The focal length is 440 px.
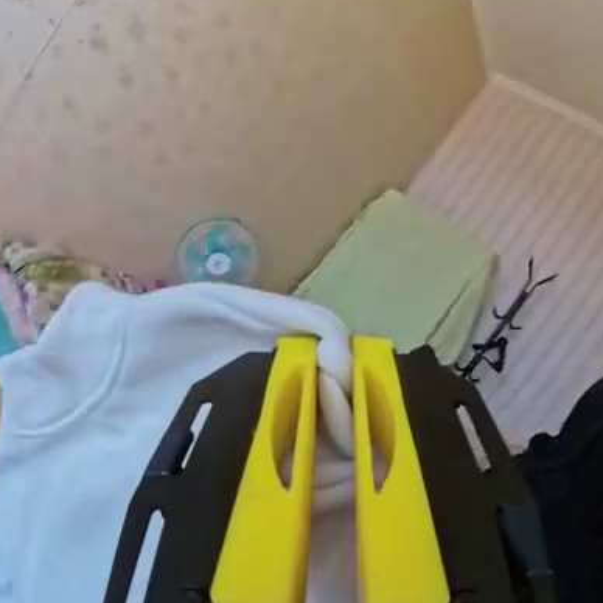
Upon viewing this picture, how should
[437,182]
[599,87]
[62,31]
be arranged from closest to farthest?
[62,31] < [599,87] < [437,182]

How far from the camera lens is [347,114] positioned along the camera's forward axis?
6.995ft

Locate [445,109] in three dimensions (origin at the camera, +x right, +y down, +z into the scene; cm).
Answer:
(90.7, -126.5, 263.1)

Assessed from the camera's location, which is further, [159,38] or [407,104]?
[407,104]

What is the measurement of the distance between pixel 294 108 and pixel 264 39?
1.235 ft

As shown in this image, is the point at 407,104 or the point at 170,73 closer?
the point at 170,73

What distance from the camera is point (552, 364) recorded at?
7.412 feet

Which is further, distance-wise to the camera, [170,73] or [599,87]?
[599,87]

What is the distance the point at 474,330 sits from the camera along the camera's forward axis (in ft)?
8.183

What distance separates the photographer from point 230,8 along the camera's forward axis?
1.415 m

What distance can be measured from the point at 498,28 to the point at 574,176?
1.042 meters

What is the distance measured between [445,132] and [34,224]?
2513mm

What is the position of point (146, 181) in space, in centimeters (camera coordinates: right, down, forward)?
(-60.7, -47.5, 165.0)

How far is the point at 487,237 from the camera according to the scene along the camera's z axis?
255.3 centimetres

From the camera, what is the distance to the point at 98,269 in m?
1.654

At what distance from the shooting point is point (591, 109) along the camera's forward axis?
228.7 cm

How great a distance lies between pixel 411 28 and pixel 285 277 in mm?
1567

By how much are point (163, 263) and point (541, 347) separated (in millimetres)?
2088

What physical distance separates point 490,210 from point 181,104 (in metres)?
1.936

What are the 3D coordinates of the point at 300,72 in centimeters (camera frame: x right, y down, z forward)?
(-1.8, -100.0, 179.2)

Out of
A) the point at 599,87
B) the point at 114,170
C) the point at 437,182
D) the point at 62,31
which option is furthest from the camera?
the point at 437,182

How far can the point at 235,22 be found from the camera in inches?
57.52

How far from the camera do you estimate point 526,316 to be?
236.8 cm
